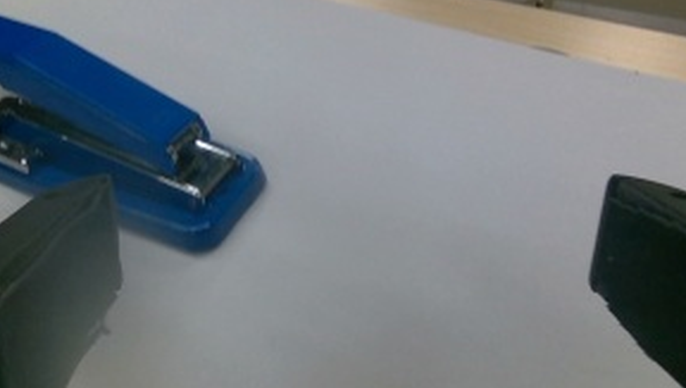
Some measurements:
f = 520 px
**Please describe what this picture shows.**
A blue stapler lies on a white surface at the left, with the two dark fingers of a gripper visible at the lower left and right edges.

**Need depth of the stapler at (98, 129) from the camera. (Unit: m) Use a full sentence.**
The distance from the camera to the stapler at (98, 129) comes out to 0.184m.

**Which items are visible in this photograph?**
A blue stapler, a white surface and two dark gripper fingers

**how far the stapler at (98, 129) from the point at (310, 313)
(Unit: m) Use a full sentence.**
The stapler at (98, 129) and the point at (310, 313) are 0.102m apart.

**The point at (649, 1) farther than the point at (158, 248) by? (Unit: m) Use a full sentence.**
Measured from the camera, the point at (649, 1) sits behind the point at (158, 248) by 1.041m.

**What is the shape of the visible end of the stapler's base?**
Flat with rounded corners

